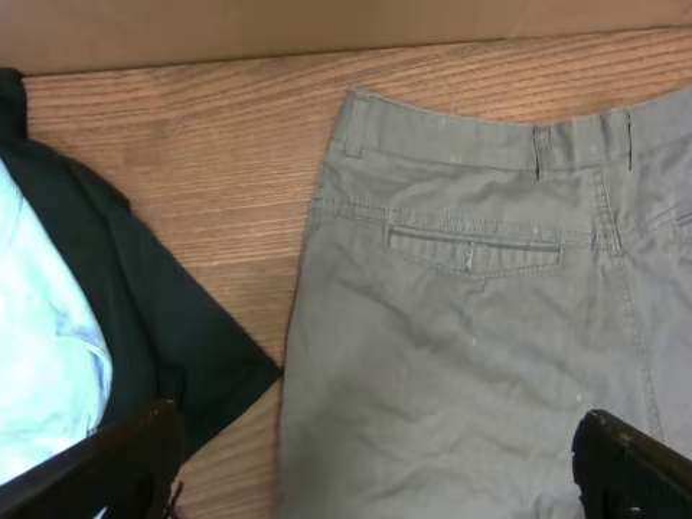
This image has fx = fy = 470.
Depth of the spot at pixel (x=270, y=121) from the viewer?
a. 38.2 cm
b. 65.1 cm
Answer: a
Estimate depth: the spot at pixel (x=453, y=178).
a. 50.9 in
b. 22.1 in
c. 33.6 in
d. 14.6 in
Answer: d
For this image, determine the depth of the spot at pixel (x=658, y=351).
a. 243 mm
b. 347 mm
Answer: b
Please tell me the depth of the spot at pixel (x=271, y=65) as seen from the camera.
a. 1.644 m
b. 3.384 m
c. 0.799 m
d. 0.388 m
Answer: d
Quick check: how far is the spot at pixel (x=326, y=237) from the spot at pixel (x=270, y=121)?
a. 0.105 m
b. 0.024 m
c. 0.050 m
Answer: a
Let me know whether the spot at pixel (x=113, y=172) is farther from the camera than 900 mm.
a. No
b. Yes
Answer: a
